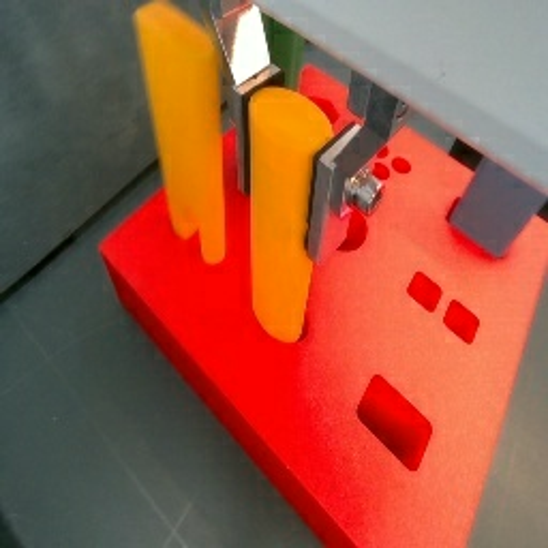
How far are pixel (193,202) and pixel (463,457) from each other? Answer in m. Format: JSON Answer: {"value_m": 0.172}
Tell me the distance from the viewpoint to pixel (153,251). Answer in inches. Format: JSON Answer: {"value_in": 8.3}
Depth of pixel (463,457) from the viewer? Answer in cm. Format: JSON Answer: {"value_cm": 16.9}
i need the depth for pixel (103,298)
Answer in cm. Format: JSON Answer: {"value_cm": 25.1}
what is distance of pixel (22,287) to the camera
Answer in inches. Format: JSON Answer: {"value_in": 9.8}
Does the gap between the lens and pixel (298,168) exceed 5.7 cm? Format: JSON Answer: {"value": true}
